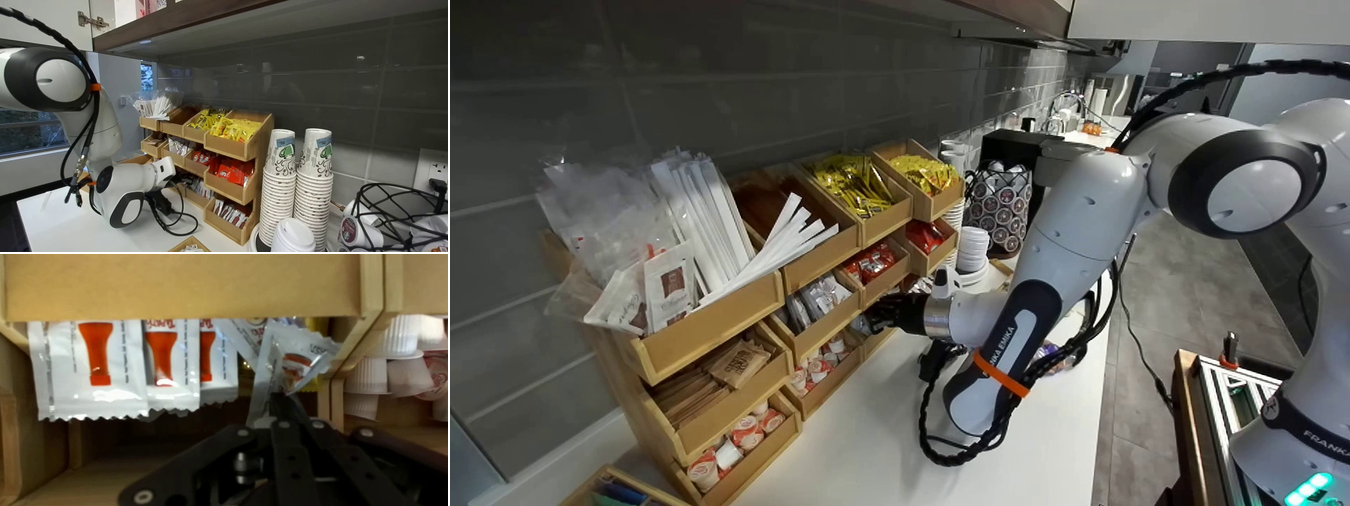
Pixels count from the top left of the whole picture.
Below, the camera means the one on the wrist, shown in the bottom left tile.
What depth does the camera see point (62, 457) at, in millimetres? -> Close to 176 millimetres.
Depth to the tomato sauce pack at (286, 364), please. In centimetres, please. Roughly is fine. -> Maybe 14 centimetres.
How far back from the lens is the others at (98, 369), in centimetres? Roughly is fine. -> The depth is 13 centimetres.
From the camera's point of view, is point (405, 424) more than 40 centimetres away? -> No
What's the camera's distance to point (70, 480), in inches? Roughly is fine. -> 6 inches from the camera.
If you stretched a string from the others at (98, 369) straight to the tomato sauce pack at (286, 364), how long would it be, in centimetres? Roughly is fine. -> About 9 centimetres, straight-line.
